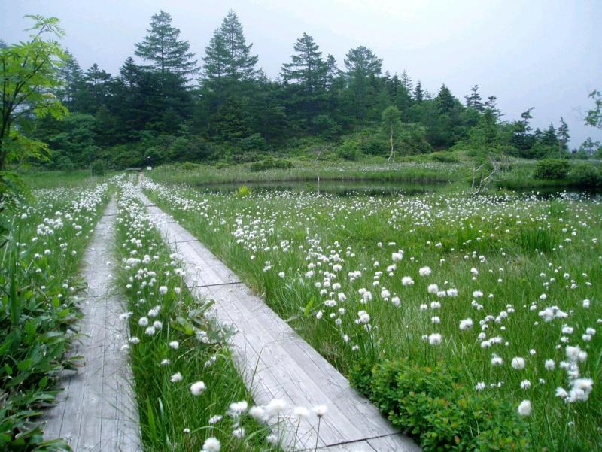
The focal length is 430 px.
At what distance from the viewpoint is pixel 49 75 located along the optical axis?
277 centimetres

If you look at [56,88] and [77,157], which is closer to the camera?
[56,88]

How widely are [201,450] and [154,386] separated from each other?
2.22ft

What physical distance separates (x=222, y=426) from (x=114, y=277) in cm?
275

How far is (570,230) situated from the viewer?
735 cm

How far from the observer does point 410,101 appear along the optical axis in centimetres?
6275

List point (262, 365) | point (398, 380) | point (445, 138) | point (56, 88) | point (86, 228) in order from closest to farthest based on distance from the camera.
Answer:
1. point (398, 380)
2. point (262, 365)
3. point (56, 88)
4. point (86, 228)
5. point (445, 138)

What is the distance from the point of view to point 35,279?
10.9 ft

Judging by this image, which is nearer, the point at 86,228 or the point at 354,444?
the point at 354,444

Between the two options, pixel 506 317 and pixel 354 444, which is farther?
pixel 506 317

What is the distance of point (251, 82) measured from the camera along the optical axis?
55.3 meters

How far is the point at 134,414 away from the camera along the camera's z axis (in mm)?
2025

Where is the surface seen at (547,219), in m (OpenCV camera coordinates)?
(4.77, -0.12, 8.22)

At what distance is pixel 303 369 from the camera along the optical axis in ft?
8.05

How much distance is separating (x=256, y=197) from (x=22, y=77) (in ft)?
42.4

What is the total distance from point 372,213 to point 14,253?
7.28 m

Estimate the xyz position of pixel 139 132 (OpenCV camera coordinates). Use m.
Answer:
(-17.60, -10.17, 46.34)

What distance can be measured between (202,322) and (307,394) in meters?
1.02

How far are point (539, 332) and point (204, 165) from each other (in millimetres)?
38122

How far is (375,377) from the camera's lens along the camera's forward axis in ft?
7.03

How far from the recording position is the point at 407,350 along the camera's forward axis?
2572 mm

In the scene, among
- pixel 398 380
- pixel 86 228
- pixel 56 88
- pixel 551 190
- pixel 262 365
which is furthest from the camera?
pixel 551 190

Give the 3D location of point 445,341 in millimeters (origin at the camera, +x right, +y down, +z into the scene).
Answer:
(952, 761, 2809)
